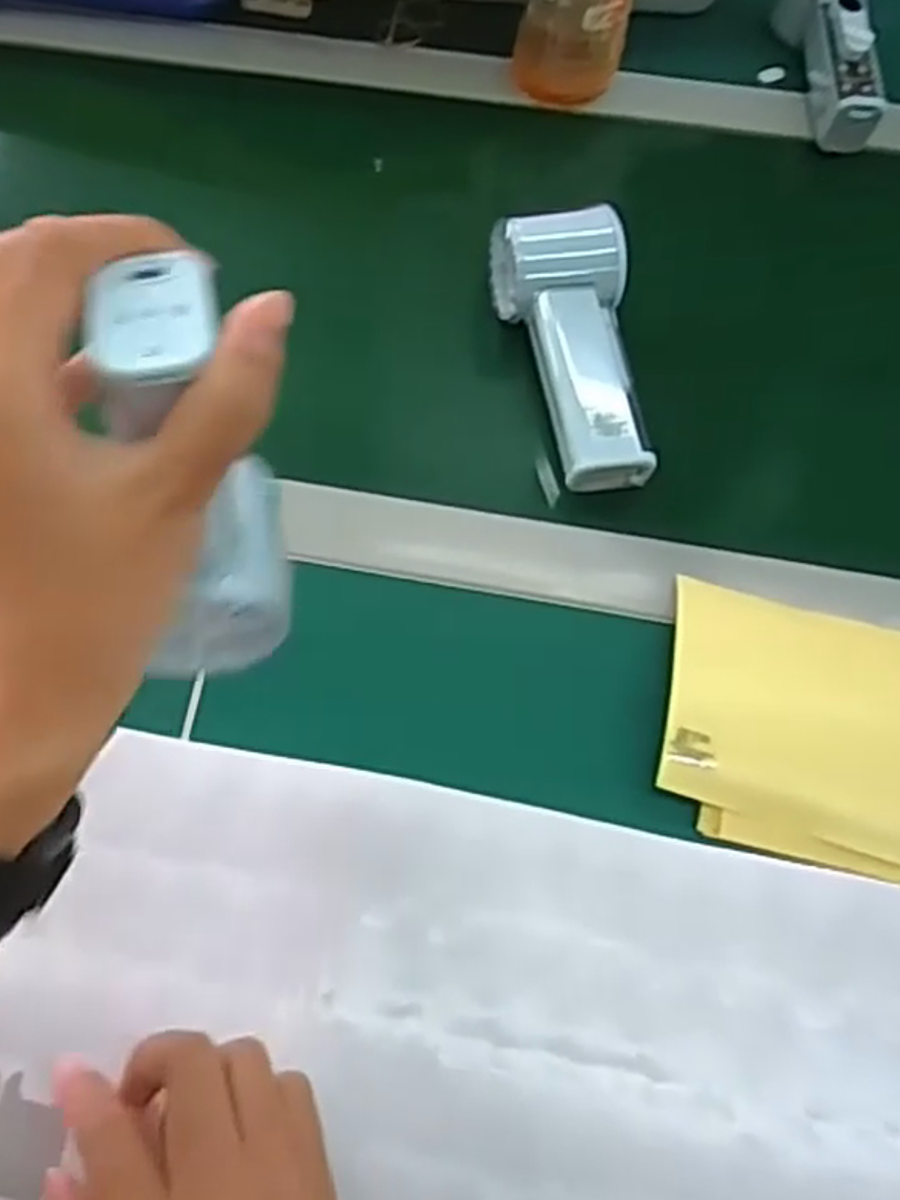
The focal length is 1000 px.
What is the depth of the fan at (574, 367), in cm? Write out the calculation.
Endpoints: (550, 213), (589, 493)
Actual size ≈ 14.2 cm
Apparent size = √((589 - 550)² + (493 - 213)²) = 283 px
Distance from the camera = focal length × actual size / apparent size = 1000 × 14.2 / 283 = 50.2 cm
